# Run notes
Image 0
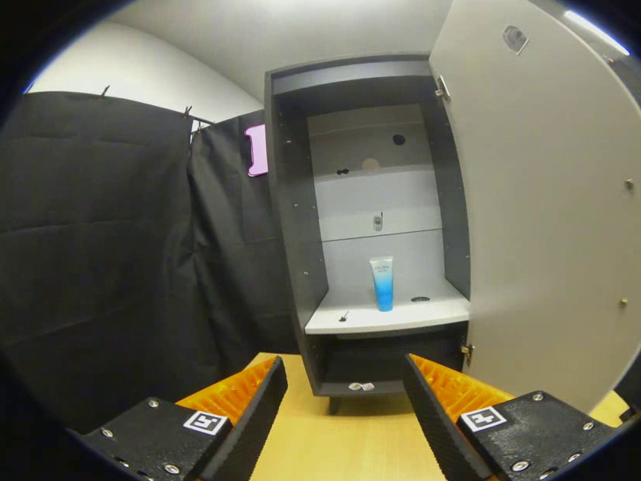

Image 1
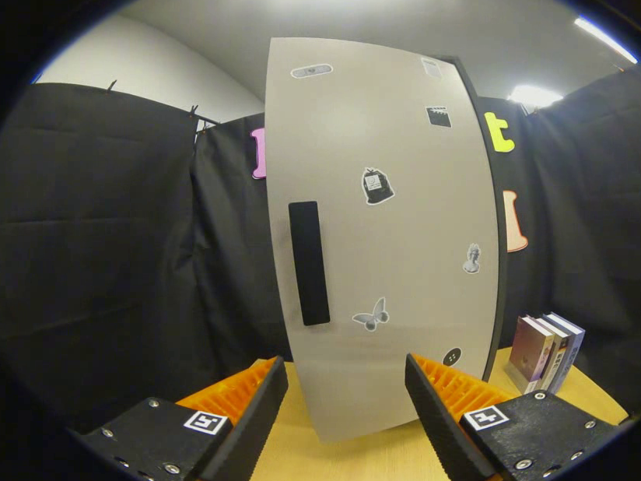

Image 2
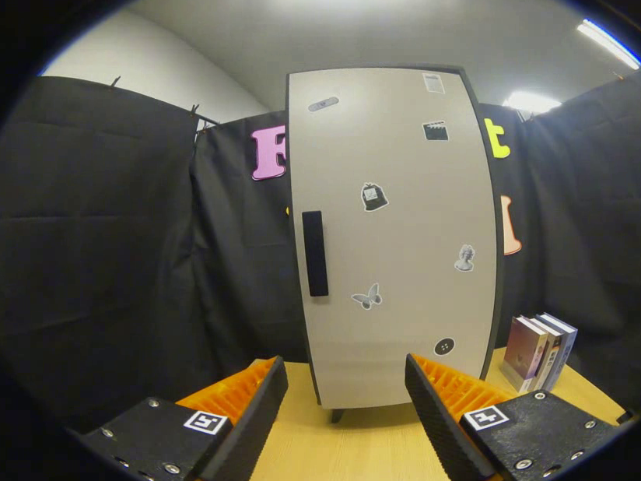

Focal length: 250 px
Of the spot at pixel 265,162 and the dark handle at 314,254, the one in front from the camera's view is the dark handle at 314,254.
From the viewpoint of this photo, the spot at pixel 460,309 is 381 millimeters away.
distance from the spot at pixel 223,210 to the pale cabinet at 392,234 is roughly 893 millimeters
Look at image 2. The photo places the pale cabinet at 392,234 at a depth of 391 millimeters.
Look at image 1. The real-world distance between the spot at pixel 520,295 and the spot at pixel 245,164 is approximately 1464 millimeters.
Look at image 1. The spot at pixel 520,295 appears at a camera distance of 873 millimeters.
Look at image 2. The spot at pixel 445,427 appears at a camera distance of 66 millimeters.
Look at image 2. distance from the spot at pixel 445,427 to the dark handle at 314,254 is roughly 339 millimeters
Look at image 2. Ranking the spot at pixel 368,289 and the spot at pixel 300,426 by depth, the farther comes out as the spot at pixel 300,426.
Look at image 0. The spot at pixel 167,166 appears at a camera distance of 1027 millimeters.
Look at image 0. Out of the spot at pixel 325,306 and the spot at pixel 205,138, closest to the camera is the spot at pixel 325,306.
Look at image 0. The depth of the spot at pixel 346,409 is 535 millimeters.
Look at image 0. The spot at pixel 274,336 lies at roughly 1029 millimeters from the camera.
